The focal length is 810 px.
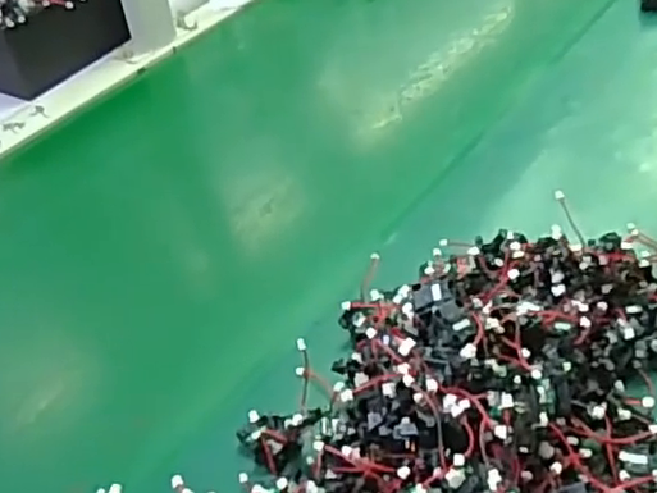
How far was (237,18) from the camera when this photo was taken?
98.5cm

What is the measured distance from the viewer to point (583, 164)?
0.66 meters

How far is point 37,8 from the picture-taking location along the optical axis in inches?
31.81

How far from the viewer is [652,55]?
2.622 ft

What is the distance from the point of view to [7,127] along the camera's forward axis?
2.660ft

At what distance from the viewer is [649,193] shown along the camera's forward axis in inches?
25.09

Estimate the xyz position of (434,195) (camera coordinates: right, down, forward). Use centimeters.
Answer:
(8.4, -4.1, 63.8)

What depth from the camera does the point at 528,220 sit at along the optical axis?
61.6cm

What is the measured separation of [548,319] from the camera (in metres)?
0.47

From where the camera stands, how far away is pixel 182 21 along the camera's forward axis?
0.93 metres
